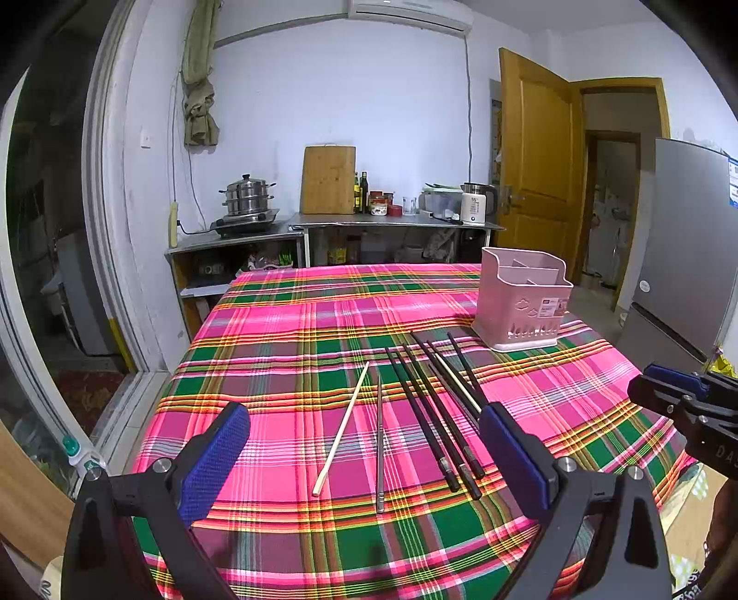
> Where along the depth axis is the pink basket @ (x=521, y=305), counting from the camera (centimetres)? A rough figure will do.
About 37 cm.
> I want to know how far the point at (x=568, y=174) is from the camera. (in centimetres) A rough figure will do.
Its depth is about 143 cm.
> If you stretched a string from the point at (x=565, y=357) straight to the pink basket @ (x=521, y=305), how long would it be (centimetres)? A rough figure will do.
approx 13 cm
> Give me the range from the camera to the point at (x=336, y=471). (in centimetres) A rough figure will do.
The depth is 24 cm.
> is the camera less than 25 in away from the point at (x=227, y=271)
Nope.
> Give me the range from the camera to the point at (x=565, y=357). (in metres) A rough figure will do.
Depth: 0.38 m.
